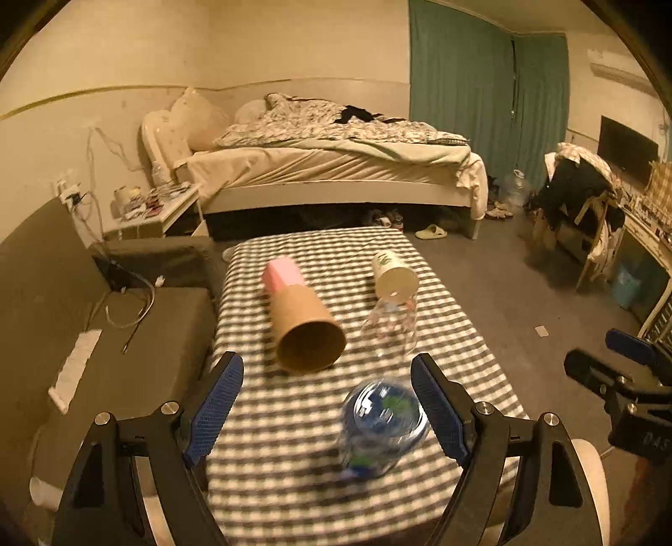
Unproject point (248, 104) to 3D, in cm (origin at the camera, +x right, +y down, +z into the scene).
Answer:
(-60.4, -143.2, 158.6)

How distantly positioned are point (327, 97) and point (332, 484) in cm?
299.2

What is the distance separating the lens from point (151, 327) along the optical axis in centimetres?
63.4

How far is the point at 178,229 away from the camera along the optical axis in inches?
45.31

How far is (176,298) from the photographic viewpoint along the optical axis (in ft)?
2.41

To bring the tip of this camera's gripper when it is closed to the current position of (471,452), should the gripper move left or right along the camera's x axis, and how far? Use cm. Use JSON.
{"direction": "right", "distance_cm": 4.3}

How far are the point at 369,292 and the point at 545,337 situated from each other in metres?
1.16

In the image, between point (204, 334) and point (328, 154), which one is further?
point (328, 154)

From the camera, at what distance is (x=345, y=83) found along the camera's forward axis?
6.901 ft

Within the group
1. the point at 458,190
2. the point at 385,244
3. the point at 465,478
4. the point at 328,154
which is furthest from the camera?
the point at 458,190

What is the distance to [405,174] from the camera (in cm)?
135.4

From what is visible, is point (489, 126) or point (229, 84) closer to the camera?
point (229, 84)

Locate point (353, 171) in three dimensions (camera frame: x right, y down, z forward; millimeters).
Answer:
(151, -651, 1342)

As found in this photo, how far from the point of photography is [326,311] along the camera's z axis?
308 millimetres

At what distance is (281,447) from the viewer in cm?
23.9

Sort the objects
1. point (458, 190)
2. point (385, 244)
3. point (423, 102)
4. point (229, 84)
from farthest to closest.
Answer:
1. point (423, 102)
2. point (229, 84)
3. point (458, 190)
4. point (385, 244)

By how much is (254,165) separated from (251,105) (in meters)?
0.81

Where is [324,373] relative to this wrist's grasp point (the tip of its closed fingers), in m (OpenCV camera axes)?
(-0.002, 0.074, 0.187)

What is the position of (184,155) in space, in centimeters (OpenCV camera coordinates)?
(-93.3, -87.2, 135.1)

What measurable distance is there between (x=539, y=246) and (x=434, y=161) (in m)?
1.17

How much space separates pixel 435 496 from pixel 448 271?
1.33 m

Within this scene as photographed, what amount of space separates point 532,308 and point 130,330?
5.902 ft

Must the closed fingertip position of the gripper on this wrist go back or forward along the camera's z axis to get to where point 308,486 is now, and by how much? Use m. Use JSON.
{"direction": "forward", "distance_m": 0.074}

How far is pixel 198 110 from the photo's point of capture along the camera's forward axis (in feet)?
5.10

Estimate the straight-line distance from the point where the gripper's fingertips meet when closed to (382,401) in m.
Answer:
0.09

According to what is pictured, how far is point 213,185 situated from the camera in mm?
1306

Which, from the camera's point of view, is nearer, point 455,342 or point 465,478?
point 465,478
